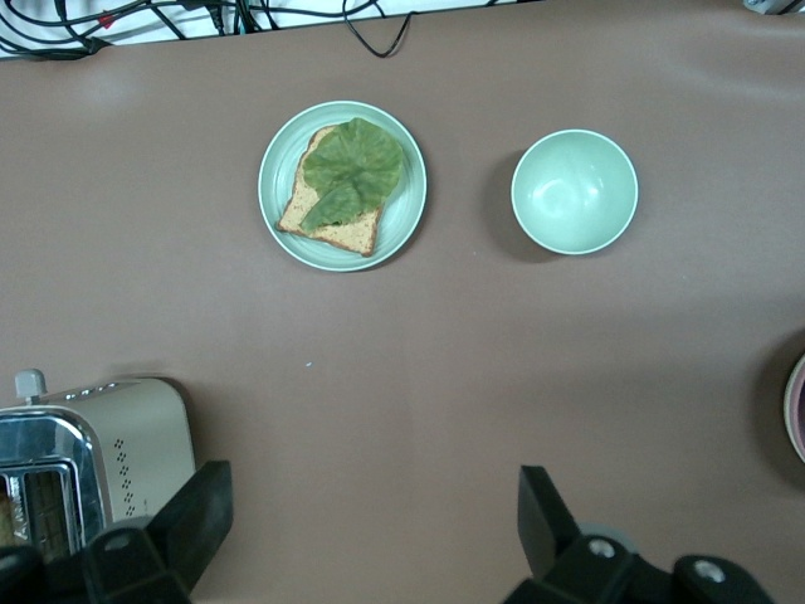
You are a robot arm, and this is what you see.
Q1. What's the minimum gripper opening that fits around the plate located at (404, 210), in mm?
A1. Approximately 199 millimeters.

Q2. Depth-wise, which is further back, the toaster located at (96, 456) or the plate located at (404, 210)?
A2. The plate is deeper.

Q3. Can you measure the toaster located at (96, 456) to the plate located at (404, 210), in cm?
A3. About 40.0 centimeters apart.

